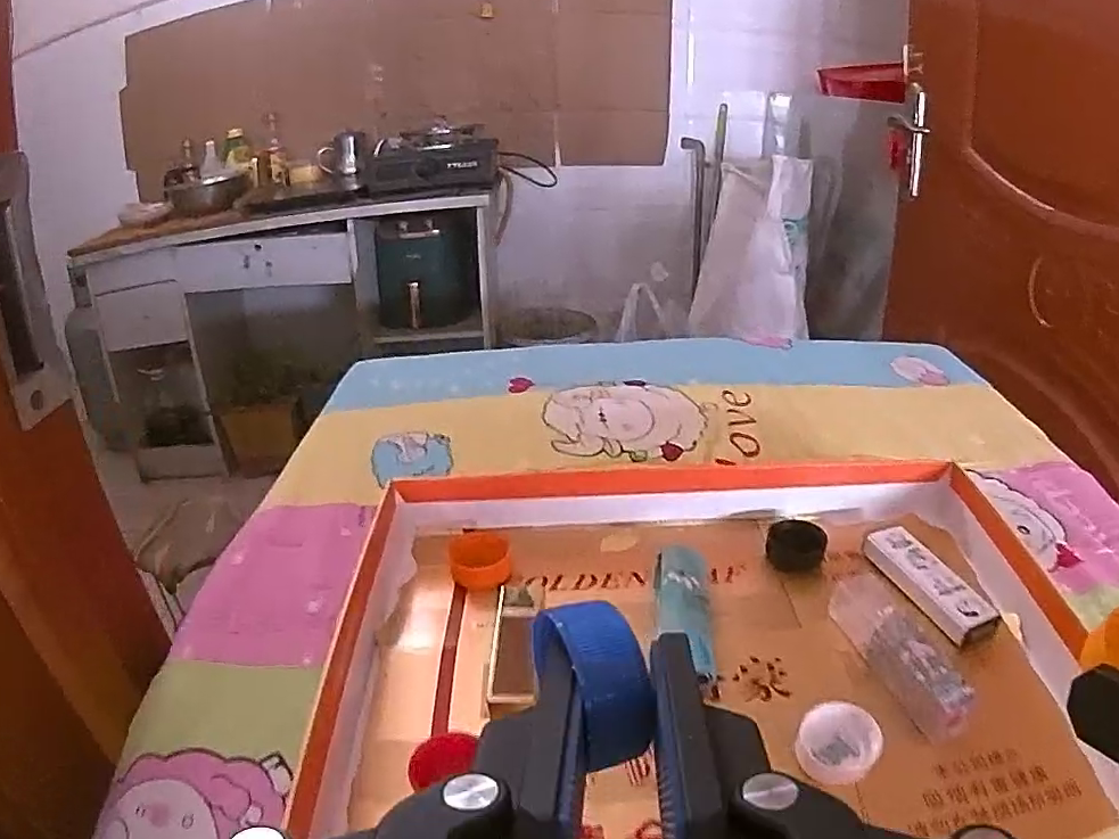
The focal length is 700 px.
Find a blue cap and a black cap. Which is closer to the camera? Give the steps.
Blue cap: at (591, 672), depth ~ 10.5 cm
Black cap: at (796, 547), depth ~ 32.5 cm
Depths: 10.5 < 32.5
Closer: blue cap
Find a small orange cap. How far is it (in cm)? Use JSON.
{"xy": [479, 560], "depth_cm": 32.7}
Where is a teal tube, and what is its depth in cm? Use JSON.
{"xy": [682, 609], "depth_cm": 28.3}
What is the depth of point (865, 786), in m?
0.221
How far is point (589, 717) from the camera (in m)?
0.104
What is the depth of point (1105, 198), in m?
0.583
